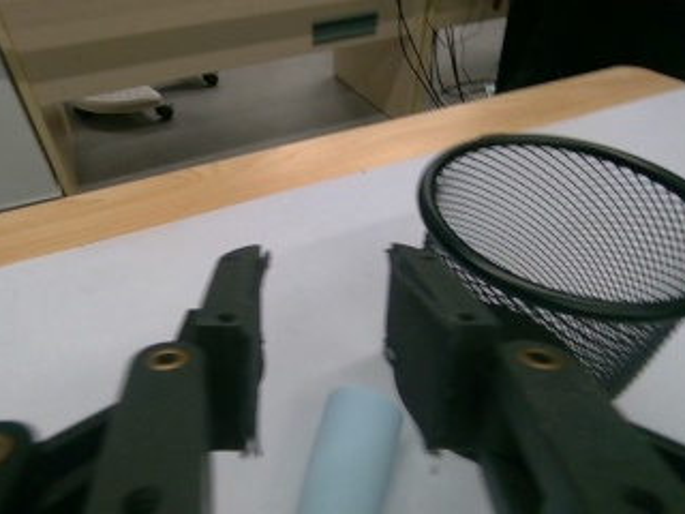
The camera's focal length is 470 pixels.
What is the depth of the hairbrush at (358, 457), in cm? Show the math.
Physical size ≈ 3.1 cm
Edges: (312, 445), (395, 467)
Size in pixels = √((395 − 312)² + (467 − 445)²) = 86 px
Depth = focal length × physical size / size in pixels = 470 × 3.1 / 86 = 16.9 cm
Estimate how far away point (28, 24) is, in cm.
105.8
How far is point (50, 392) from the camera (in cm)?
21.1
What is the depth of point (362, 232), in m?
0.286
